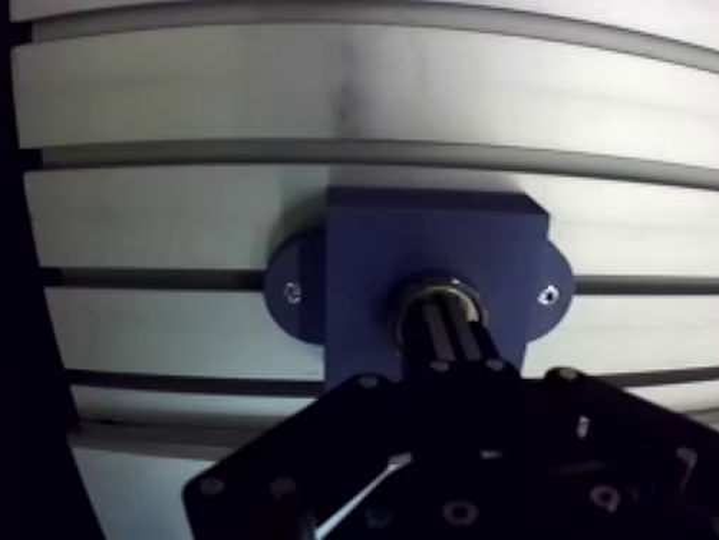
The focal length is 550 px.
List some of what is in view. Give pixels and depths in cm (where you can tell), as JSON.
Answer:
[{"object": "slotted table", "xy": [686, 216], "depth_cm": 20.5}, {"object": "dark blue housing", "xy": [363, 237], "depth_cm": 17.7}, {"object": "metal ring", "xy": [442, 285]}]

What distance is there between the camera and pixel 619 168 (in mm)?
202

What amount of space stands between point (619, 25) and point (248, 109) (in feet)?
0.455

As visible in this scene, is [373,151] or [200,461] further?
[200,461]

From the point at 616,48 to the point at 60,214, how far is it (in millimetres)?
224

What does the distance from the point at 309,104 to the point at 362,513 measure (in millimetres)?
136

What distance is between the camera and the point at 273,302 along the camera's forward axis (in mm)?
201

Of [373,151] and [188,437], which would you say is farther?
[188,437]

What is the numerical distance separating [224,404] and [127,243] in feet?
0.269

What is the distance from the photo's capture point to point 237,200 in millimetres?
195

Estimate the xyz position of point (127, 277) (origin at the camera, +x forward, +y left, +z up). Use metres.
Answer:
(0.211, 0.095, -0.003)

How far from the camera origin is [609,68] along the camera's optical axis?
0.588 feet

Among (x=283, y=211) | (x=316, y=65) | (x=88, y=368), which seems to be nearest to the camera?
(x=316, y=65)

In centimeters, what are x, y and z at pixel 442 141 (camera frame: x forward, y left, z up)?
(19.0, -2.9, 4.5)

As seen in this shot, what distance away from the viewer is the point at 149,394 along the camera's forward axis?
228 millimetres

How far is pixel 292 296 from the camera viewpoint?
20.1 centimetres

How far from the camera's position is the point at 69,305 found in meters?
0.209

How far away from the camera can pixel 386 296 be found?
0.185m
